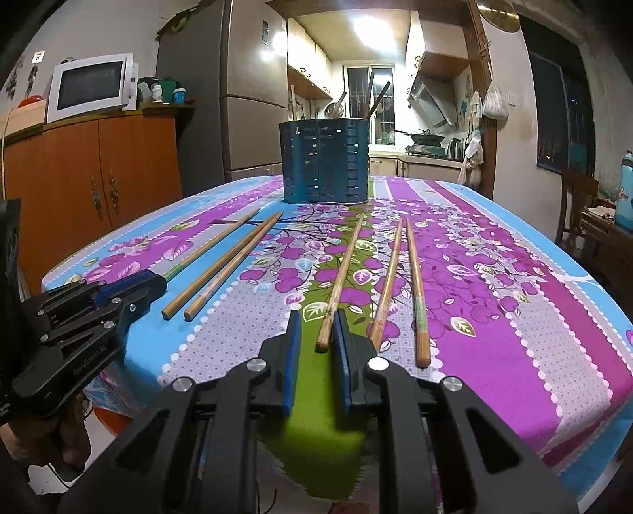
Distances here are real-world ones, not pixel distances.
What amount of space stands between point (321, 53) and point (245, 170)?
261.6 cm

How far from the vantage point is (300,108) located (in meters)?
2.825

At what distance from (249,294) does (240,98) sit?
3.549 ft

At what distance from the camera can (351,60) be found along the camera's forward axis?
8.862 ft

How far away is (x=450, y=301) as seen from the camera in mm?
144

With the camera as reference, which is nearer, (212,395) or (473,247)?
(212,395)

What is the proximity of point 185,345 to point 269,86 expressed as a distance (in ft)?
4.457

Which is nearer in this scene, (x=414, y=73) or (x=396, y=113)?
(x=414, y=73)

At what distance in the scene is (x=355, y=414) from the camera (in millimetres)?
59

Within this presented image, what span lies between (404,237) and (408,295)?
0.111m

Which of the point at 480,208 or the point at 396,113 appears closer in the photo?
the point at 480,208

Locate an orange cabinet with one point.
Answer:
(91, 174)

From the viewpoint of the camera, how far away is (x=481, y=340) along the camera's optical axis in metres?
0.109

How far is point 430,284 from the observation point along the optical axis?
164mm

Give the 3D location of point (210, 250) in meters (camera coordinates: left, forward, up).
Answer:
(0.111, 0.235, 0.012)

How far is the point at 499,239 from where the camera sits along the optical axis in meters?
0.244

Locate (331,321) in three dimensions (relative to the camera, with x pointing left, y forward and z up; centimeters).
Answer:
(-0.8, 13.4, -3.4)

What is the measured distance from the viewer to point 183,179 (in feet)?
3.455
